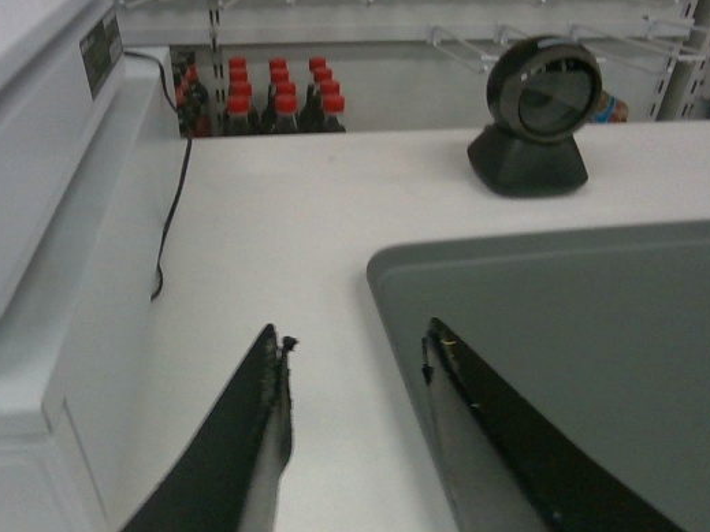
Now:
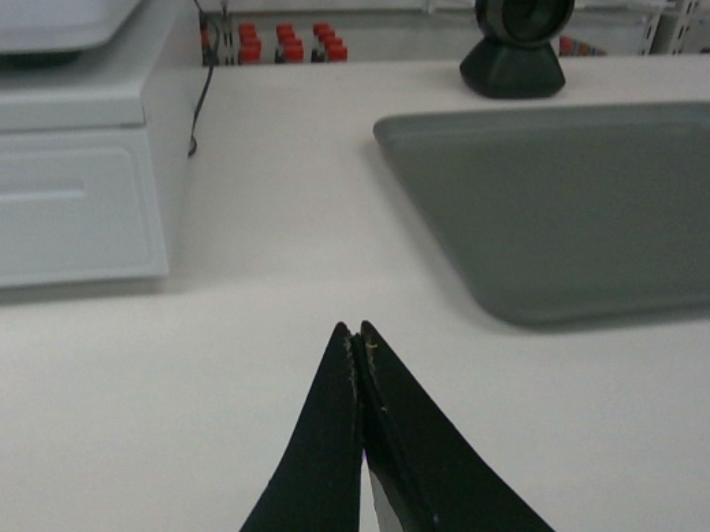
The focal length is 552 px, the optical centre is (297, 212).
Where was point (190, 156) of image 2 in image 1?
[154, 300]
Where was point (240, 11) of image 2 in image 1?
[230, 43]
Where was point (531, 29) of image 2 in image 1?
[550, 122]
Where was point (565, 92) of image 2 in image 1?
[589, 185]
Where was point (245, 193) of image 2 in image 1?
[214, 364]
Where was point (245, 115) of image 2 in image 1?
[223, 222]
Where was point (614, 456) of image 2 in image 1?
out of view
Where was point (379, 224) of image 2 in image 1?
[370, 428]
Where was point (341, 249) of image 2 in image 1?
[322, 476]
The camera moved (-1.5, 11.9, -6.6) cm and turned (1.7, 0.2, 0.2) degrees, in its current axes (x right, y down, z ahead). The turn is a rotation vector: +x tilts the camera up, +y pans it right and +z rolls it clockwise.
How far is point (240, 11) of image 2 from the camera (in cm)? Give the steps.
Match in image 1: (230, 43)
Lens distortion: small
Corrected for the turn = (230, 43) rotated by (-1.7, -0.2, -0.2) degrees = (228, 61)
Disparity in y = 61 − 11 = 50 px
Pixels from centre = 61 − 212 = -151 px
Depth = (focal length × move down − pixels from centre × move ahead) / disparity = (552 × 11.9 − (-151) × (-6.6)) / 50 = (6568.8 − 996.6) / 50 = 5572.2 / 50 = 111.4 cm
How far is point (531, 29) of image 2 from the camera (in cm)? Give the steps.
Match in image 1: (550, 122)
Lens distortion: small
Corrected for the turn = (550, 122) rotated by (-1.7, -0.2, -0.2) degrees = (546, 138)
Disparity in y = 138 − 29 = 109 px
Pixels from centre = 138 − 212 = -74 px
Depth = (focal length × move down − pixels from centre × move ahead) / disparity = (552 × 11.9 − (-74) × (-6.6)) / 109 = (6568.8 − 488.4) / 109 = 6080.4 / 109 = 55.8 cm
